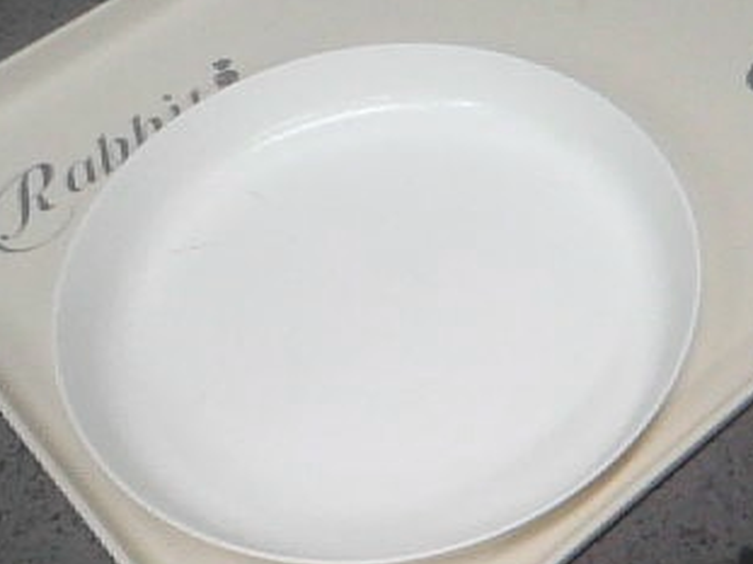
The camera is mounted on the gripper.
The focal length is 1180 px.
### Would you mind estimating how wide the plate is (cm)? Digits only.
18.2

